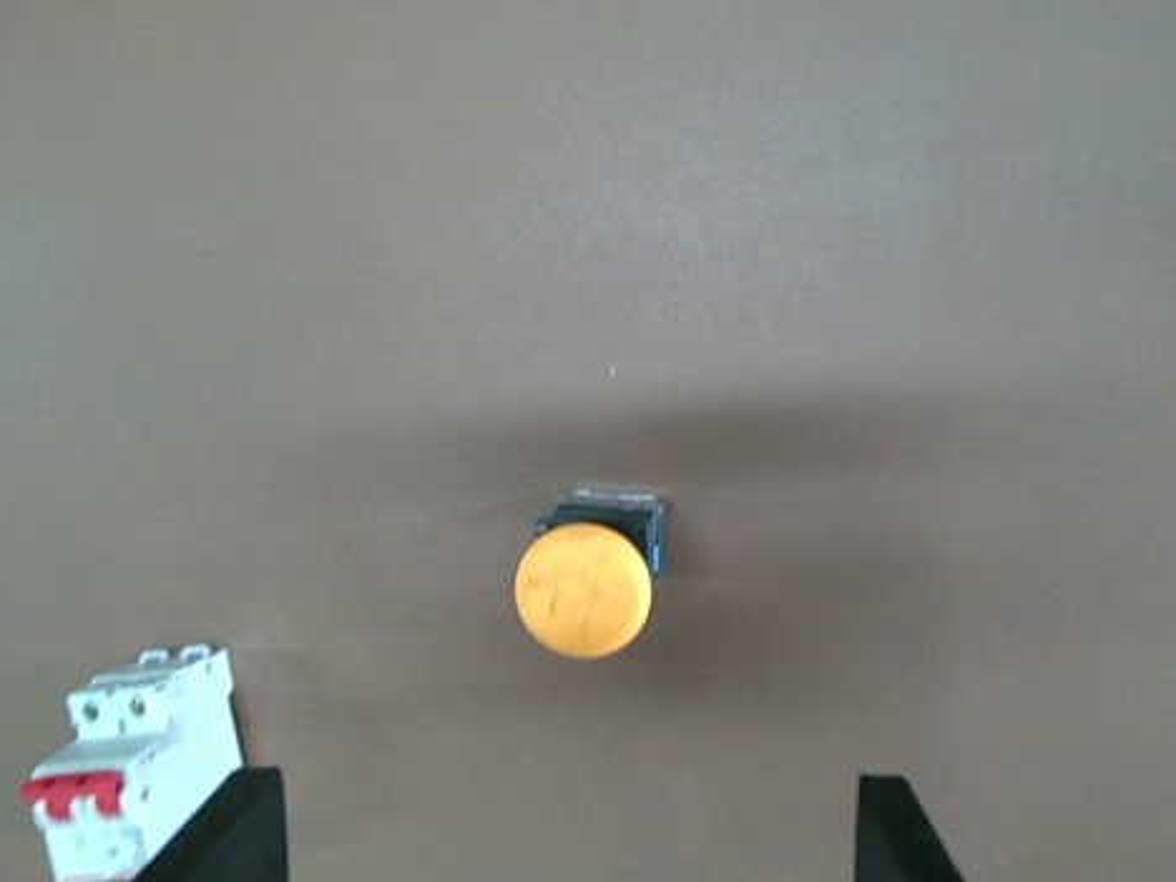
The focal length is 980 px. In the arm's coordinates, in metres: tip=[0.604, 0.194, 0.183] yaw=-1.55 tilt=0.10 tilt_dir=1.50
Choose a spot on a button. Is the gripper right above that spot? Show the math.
Button: pixel (581, 589)
Going straight down, the gripper lands at: (642, 613)
Error right in the picture ≈ -0.018 m
Error up in the picture ≈ 0.007 m
Picture right, in the arm's axes = (cos(yaw), sin(yaw)) = (cos(-1.55), sin(-1.55)) = (0.021, -1.000)
Picture up, in the arm's axes = (-sin(yaw), cos(yaw)) = (1.000, 0.021)
Move = error right × picture right + error up × picture up = -0.018 × (0.021, -1.000) + 0.007 × (1.000, 0.021) = (0.007, 0.018) m
New position = tip + move = (0.604, 0.194) + (0.007, 0.018) = (0.611, 0.212) m
Distance to move = √(0.007² + 0.018²) = 0.019 m
Lined up (within 0.02 m)? 0.019 < 0.02, so yes
